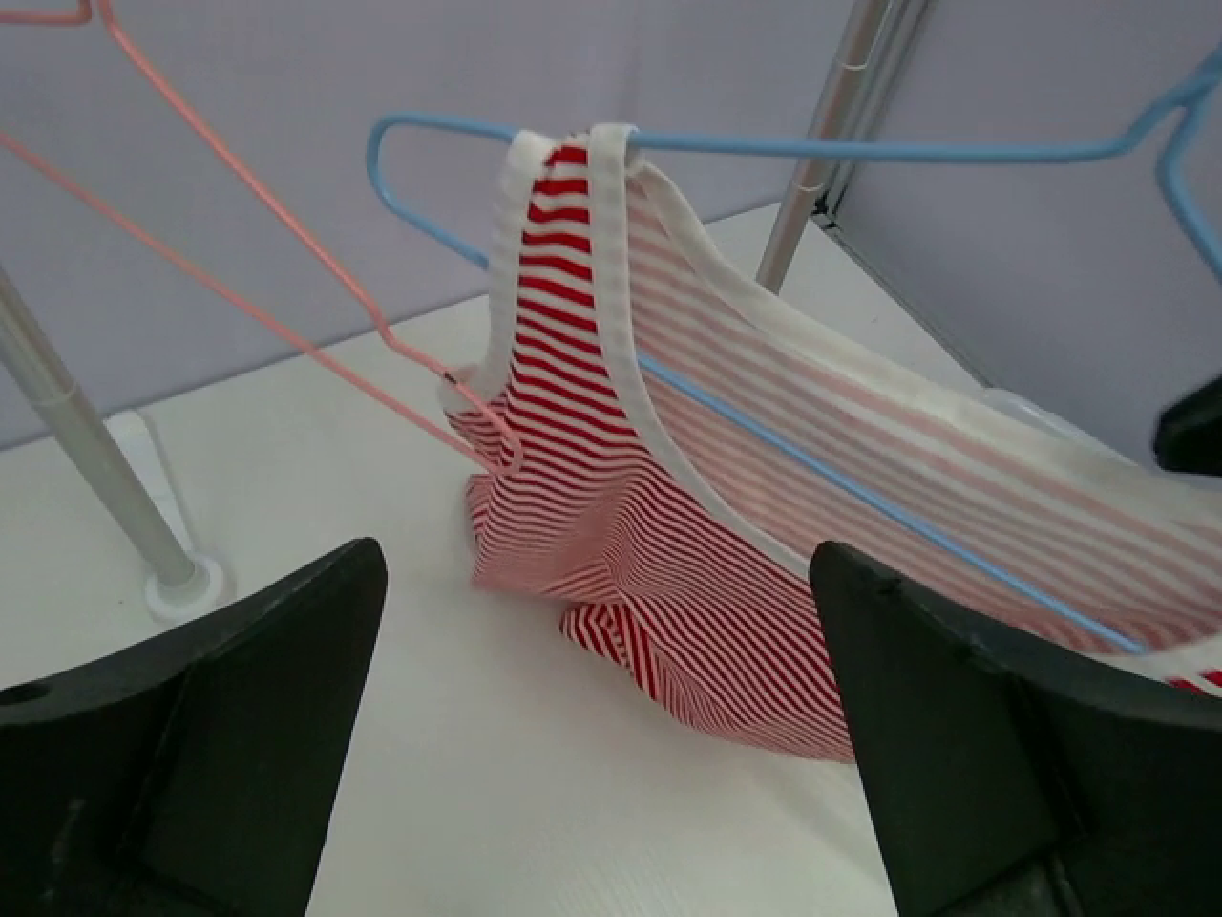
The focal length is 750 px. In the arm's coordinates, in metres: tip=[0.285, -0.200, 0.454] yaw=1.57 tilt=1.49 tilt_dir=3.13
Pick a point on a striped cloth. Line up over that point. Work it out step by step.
Striped cloth: pixel (652, 514)
Spot straight below the gripper: (531, 868)
Offset right in the picture ~ 0.037 m
Offset up in the picture ~ 0.109 m
Picture right, in the arm's axes = (cos(yaw), sin(yaw)) = (cos(1.57), sin(1.57)) = (0.001, 1.000)
Picture up, in the arm's axes = (-sin(yaw), cos(yaw)) = (-1.000, 0.001)
Move = offset right * picture right + offset up * picture up = 0.037 * (0.001, 1.000) + 0.109 * (-1.000, 0.001) = (-0.109, 0.037) m
Target = tip + move = (0.285, -0.200) + (-0.109, 0.037) = (0.176, -0.163) m
Distance to move = sqrt((-0.109)**2 + 0.037**2) = 0.115 m
Lined up to begin with (within 0.02 m)? 0.115 >= 0.02, so no
